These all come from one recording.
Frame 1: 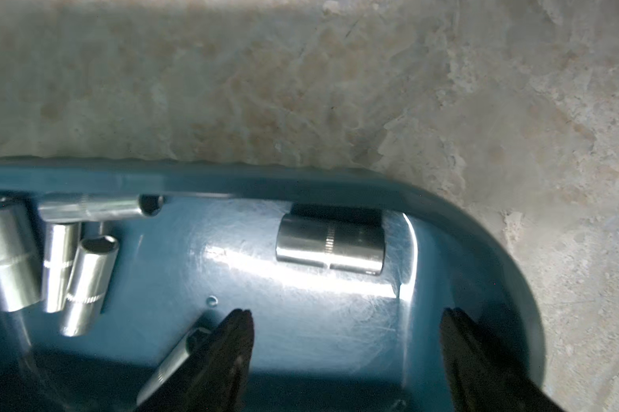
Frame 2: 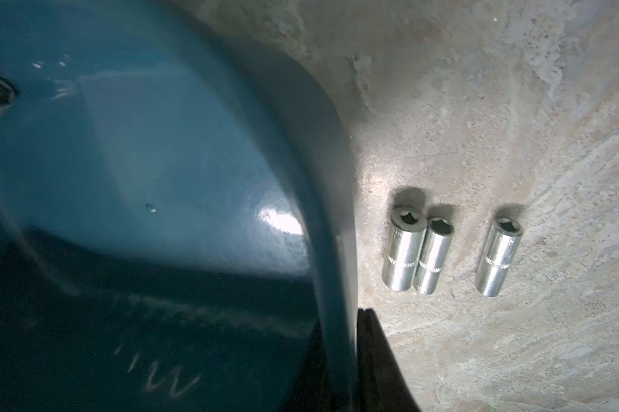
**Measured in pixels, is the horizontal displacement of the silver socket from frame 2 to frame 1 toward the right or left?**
left

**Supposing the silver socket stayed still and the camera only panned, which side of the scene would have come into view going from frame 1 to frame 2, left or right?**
left

